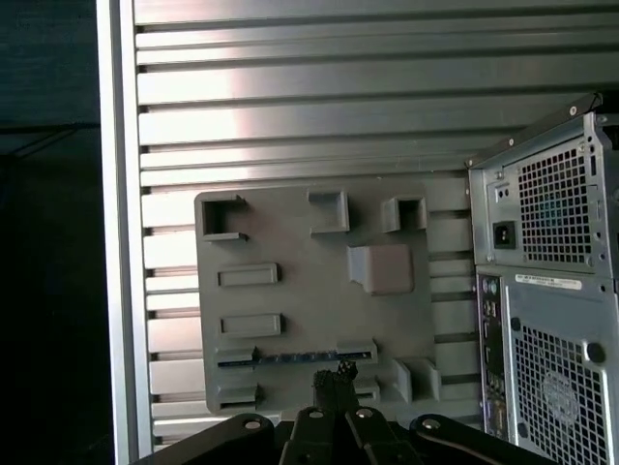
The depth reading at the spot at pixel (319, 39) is 37.6 cm.
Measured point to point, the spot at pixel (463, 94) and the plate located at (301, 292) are 25.2 cm apart.
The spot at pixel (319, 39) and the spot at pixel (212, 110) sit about 12.7 cm from each other.
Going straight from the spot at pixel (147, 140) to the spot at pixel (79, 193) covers 99.5 cm.
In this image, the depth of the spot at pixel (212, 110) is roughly 37.4 cm.
